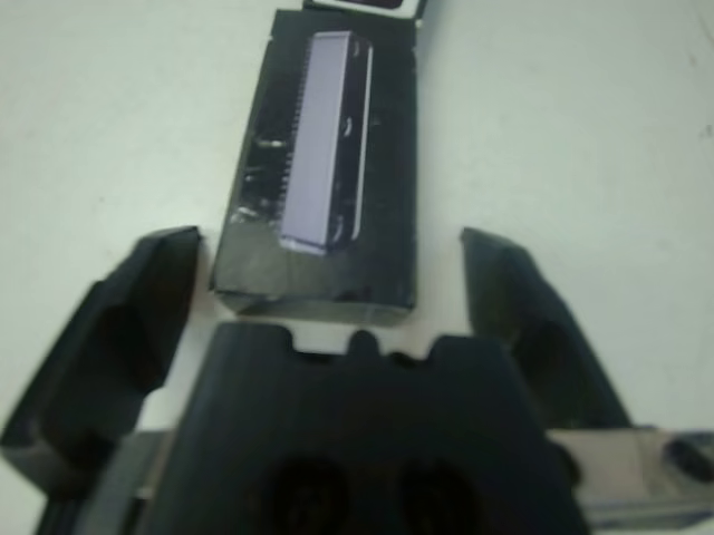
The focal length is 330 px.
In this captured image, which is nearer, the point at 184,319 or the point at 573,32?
the point at 184,319

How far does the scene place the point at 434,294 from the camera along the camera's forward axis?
110 mm

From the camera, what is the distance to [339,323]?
101 mm

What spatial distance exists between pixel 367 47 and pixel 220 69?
7.0 cm

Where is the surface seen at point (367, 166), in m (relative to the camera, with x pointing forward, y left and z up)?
(0.098, -0.009, 0.031)

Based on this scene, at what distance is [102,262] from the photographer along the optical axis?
0.369ft

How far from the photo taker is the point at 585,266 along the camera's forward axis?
4.49 inches

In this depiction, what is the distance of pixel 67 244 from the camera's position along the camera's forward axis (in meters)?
0.115

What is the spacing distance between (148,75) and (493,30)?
0.163m

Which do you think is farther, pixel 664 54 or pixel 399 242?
pixel 664 54

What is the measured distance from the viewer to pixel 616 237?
0.118m

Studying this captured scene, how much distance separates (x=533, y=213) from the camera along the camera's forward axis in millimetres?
122

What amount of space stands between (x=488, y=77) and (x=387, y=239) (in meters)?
0.110

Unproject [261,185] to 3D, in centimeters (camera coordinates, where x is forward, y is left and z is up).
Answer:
(9.5, 2.2, 2.4)

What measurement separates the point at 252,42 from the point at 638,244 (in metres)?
0.181

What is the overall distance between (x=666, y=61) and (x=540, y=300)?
0.178 meters

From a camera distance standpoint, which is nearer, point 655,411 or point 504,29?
point 655,411

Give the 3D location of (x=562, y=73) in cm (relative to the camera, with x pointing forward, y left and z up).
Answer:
(14.8, -10.3, 8.9)

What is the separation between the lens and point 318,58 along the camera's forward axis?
11.4 centimetres

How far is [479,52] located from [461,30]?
1.7cm

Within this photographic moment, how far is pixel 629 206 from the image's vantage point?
123 mm
